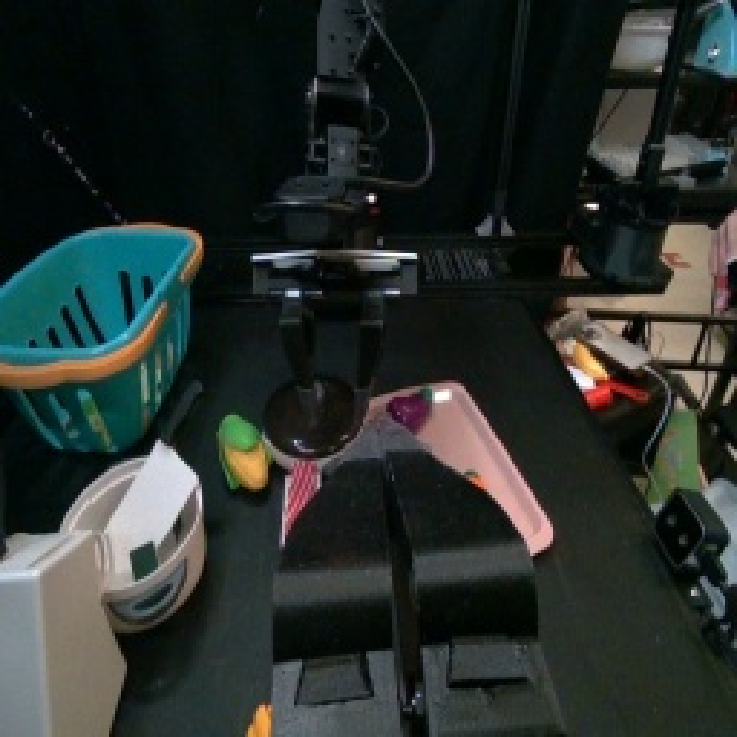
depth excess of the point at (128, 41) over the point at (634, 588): 33 cm
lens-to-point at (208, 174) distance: 85 cm
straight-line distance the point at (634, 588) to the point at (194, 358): 56 cm
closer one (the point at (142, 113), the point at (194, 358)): the point at (194, 358)
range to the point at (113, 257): 60 cm
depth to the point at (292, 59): 80 cm
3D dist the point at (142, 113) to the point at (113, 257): 30 cm
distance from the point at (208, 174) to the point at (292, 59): 22 cm
